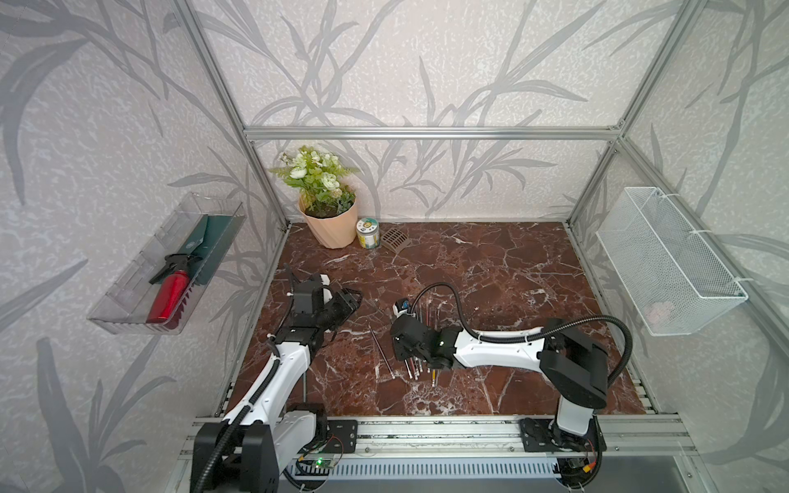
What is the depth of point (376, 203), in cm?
121.3
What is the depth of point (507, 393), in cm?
81.9
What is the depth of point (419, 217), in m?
1.266
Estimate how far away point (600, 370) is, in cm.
47.7
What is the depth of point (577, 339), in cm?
48.2
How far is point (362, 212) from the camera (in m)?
1.241
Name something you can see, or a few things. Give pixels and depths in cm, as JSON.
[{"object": "dark blue pencil thin", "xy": [391, 374], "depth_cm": 84.8}, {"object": "green plant white flowers", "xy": [321, 194], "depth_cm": 100.1}, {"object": "terracotta flower pot", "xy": [335, 232], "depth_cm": 104.7}, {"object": "brown drain grate", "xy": [393, 238], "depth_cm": 114.7}, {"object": "small tin can", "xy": [367, 228], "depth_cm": 109.4}]
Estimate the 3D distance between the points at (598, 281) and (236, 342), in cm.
126.0
